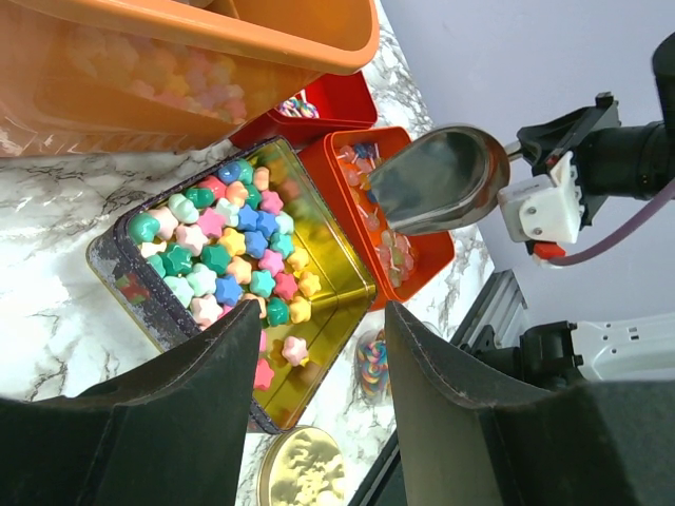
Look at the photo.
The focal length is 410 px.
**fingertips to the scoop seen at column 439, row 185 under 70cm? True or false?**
True

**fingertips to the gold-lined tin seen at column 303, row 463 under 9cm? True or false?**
False

